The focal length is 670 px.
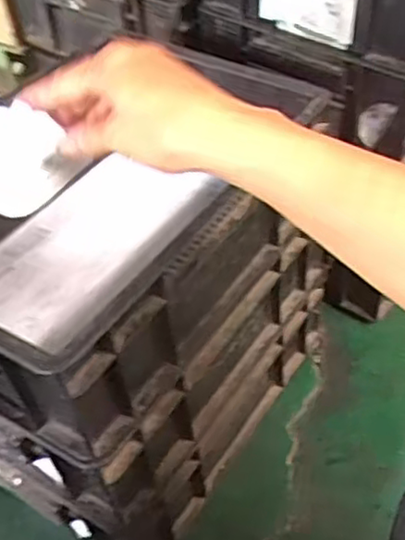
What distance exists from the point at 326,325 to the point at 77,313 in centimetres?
34.6

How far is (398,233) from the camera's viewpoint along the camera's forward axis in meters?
0.318

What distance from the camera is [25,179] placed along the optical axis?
0.416 metres

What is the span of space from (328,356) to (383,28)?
37.2cm

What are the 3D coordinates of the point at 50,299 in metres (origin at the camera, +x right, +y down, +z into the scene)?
(-0.123, 0.024, 0.575)

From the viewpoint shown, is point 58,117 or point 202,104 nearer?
point 202,104

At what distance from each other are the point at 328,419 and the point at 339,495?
86 mm

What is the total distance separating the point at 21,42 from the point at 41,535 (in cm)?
58.7

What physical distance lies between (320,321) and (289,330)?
0.358 ft

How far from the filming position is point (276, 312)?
2.135 ft

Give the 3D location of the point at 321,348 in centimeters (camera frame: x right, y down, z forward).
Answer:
(14.3, 9.3, 79.3)

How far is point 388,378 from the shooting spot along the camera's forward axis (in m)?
0.747

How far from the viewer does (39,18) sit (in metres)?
0.823

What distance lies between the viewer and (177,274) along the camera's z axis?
466 mm

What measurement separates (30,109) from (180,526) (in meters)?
0.426

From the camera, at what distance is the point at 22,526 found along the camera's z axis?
68.8 cm

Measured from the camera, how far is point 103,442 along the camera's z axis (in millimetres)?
472

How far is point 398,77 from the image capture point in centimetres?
57.2

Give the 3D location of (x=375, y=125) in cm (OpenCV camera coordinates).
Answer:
(16.5, -13.8, 62.3)
